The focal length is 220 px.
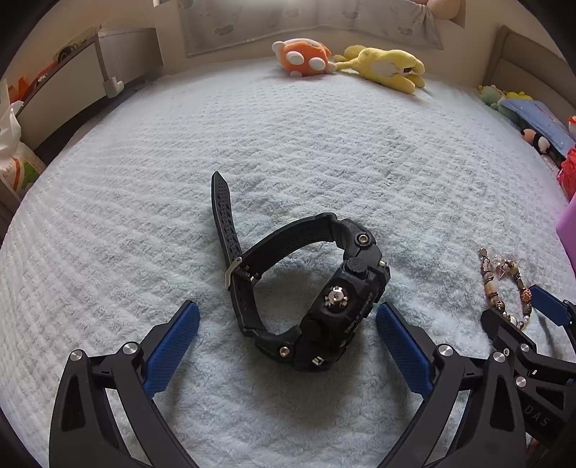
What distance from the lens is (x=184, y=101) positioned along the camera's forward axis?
321 mm

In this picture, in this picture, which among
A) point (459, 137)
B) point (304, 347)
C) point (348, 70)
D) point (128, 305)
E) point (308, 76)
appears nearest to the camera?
point (304, 347)

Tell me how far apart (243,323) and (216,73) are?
678 mm

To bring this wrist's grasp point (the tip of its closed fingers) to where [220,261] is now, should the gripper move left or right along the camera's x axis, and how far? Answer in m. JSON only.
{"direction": "left", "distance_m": 0.039}

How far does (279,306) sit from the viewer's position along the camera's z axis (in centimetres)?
10.9

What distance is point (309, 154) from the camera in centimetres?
18.5

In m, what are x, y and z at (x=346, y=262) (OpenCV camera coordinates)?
(0.020, 0.007, 0.073)

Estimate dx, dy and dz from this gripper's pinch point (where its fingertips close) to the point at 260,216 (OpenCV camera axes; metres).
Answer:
(-0.018, -0.051, 0.012)

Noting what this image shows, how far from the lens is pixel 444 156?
0.650 feet

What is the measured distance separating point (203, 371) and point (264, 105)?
0.308 meters

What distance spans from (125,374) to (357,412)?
97 millimetres

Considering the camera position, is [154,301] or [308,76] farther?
[308,76]

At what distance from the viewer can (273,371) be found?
0.091m

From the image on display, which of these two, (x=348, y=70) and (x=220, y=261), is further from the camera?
(x=348, y=70)

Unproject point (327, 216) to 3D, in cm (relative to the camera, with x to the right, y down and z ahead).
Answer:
(1.7, -1.1, 9.7)

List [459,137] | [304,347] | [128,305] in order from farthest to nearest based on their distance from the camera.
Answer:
[459,137] → [128,305] → [304,347]

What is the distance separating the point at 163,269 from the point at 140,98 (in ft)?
2.034

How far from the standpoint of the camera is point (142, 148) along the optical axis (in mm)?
219

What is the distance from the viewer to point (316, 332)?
2.61 inches

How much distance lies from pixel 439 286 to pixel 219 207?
0.143 m

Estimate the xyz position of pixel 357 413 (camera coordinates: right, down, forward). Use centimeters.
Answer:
(3.2, 8.0, 7.6)

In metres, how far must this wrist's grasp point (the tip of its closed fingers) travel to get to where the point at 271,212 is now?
0.056

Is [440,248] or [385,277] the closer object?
[385,277]

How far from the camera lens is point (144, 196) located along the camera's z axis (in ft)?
0.532

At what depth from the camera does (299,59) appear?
0.349 meters

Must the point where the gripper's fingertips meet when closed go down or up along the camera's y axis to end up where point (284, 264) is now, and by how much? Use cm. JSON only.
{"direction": "up", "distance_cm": 2.2}

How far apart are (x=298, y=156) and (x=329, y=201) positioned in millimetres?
60
